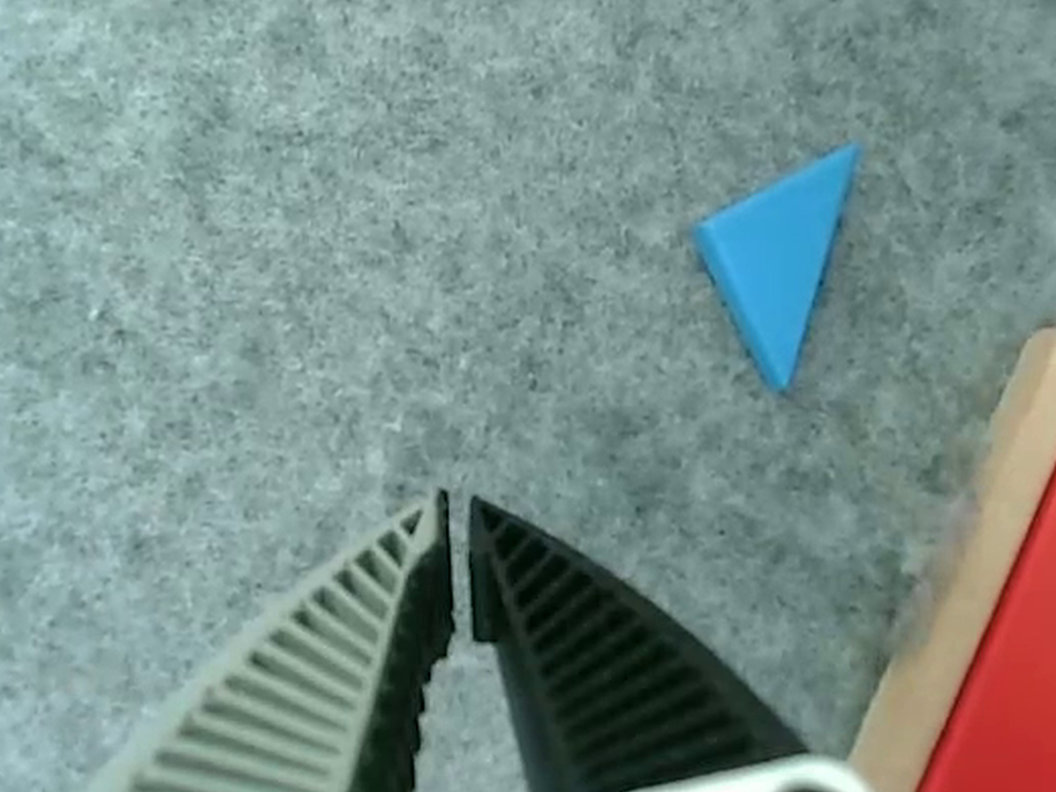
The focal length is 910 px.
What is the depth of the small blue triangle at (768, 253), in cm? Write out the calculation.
Real span ≈ 2.5 cm
Opposite edges: (694, 231), (825, 270)
Apparent span = √((825 − 694)² + (270 − 231)²) = 137 px
Depth = focal length × real span ÷ apparent span = 910 × 2.5 ÷ 137 = 16.6 cm
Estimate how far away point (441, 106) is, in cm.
17.5
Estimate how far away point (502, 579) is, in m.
0.114
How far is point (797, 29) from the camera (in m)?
0.180
